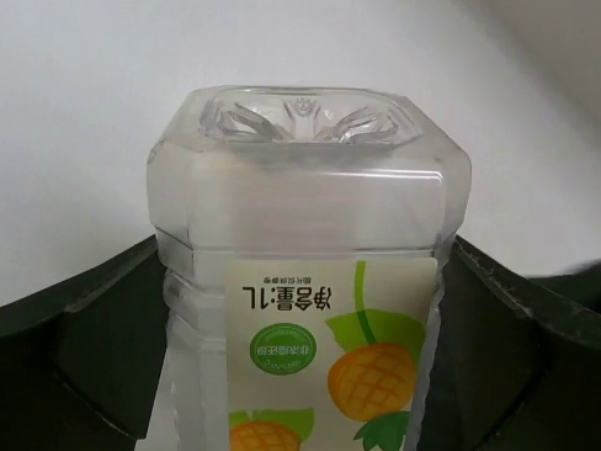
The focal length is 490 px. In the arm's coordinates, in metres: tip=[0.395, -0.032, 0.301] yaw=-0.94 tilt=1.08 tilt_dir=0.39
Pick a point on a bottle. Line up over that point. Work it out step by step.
Bottle: at (299, 296)
Spot straight below the gripper: (309, 243)
Offset right in the picture ~ -0.014 m
Offset up in the picture ~ -0.014 m
Picture right, in the arm's axes = (cos(yaw), sin(yaw)) = (cos(-0.94), sin(-0.94)) = (0.590, -0.808)
Picture up, in the arm's axes = (-sin(yaw), cos(yaw)) = (0.808, 0.590)
Move = offset right * picture right + offset up * picture up = -0.014 * (0.590, -0.808) + (-0.014) * (0.808, 0.590) = (-0.020, 0.003) m
New position = tip + move = (0.395, -0.032) + (-0.020, 0.003) = (0.375, -0.029) m
Length of the move = sqrt((-0.020)**2 + 0.003**2) = 0.02022 m
Lined up to begin with (within 0.02 m)? 0.02022 >= 0.02, so no
